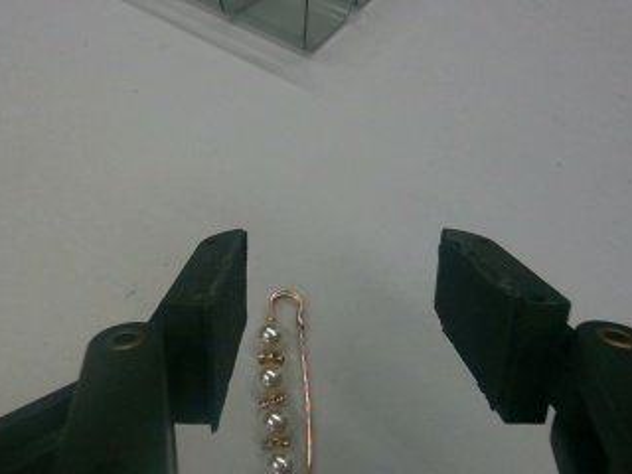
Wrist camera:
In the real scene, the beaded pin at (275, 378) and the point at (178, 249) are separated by 71 mm, point to point.
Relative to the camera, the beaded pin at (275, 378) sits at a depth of 163 mm.
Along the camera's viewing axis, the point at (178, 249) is 188 mm out.
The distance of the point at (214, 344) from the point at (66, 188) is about 171 mm.
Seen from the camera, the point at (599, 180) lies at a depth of 227 mm.
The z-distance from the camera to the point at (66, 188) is 201 mm.
